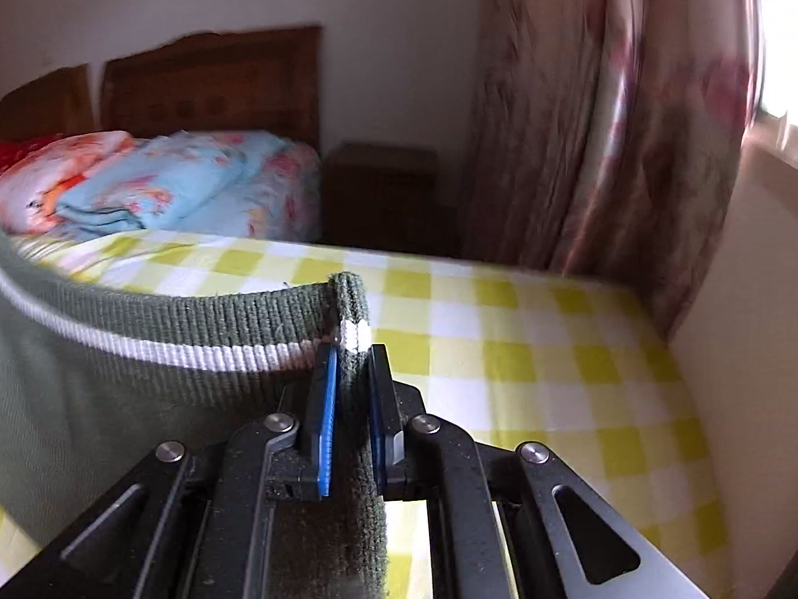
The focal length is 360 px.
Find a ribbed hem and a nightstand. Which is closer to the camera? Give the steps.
Ribbed hem: at (151, 325), depth ≈ 14.1 cm
Nightstand: at (381, 187), depth ≈ 148.1 cm
Depths: 14.1 < 148.1
Answer: ribbed hem
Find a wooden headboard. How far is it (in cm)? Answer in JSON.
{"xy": [214, 83], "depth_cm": 161.1}
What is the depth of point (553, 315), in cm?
37.7
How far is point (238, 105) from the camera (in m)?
1.645
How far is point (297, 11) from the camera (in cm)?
143.8
